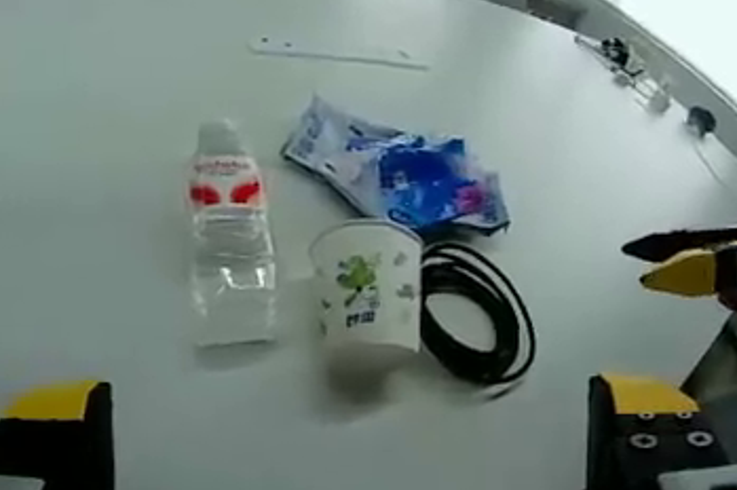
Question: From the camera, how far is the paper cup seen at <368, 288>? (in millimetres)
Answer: It's roughly 245 millimetres from the lens.

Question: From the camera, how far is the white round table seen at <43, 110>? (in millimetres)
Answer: It's roughly 339 millimetres from the lens.

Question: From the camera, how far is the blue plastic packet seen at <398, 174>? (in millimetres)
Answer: It's roughly 374 millimetres from the lens.

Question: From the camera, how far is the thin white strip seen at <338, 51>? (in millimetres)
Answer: It's roughly 614 millimetres from the lens.

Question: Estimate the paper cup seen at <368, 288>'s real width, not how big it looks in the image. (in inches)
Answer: My estimate is 2.5 inches.

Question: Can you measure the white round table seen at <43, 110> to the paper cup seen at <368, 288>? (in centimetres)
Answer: Just about 33.6 centimetres.

